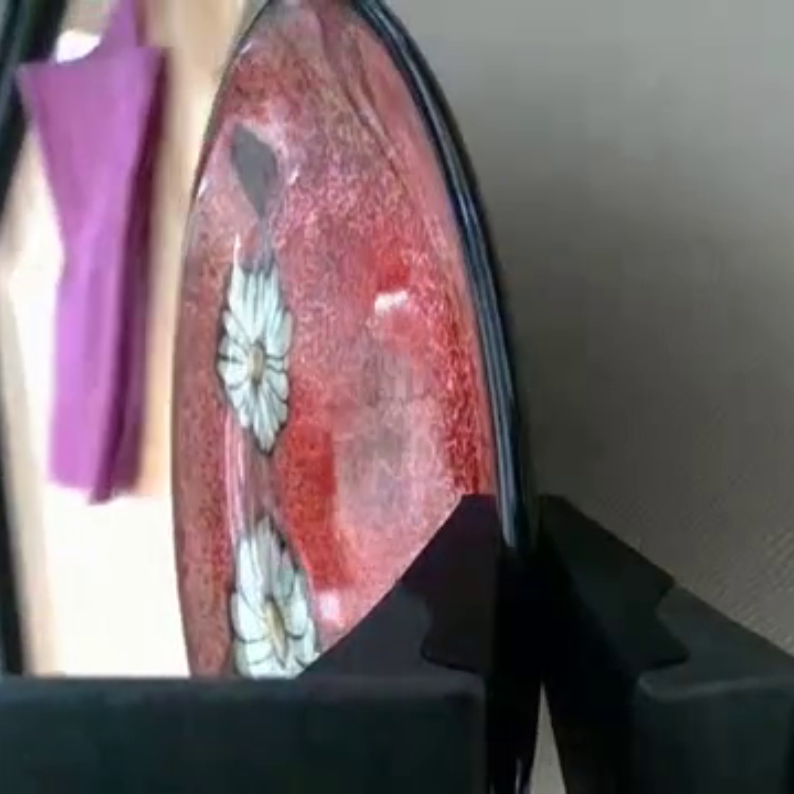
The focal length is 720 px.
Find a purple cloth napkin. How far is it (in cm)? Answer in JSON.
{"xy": [89, 95], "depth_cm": 41.9}
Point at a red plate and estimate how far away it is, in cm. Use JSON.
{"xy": [340, 404], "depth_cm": 16.6}
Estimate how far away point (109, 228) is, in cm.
39.0
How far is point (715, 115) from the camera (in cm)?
15.1
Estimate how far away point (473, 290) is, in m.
0.09
